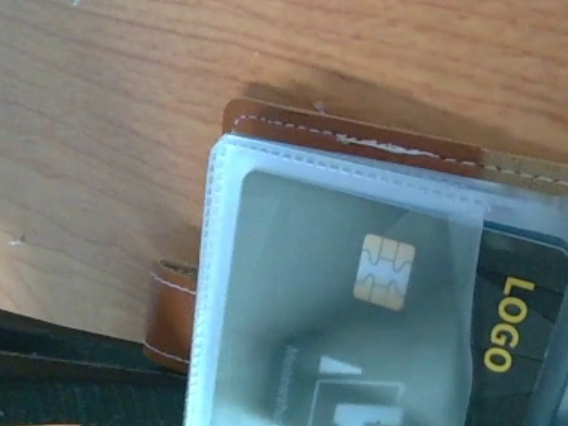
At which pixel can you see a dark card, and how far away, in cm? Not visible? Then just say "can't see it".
x=525, y=336, 8.3 cm
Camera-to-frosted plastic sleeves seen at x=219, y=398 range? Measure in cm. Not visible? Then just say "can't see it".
The camera is 11.4 cm from the frosted plastic sleeves seen at x=219, y=398.
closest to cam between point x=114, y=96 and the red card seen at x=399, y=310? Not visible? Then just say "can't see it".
can't see it
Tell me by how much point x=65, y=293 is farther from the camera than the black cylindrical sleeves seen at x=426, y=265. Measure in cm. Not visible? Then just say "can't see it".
can't see it
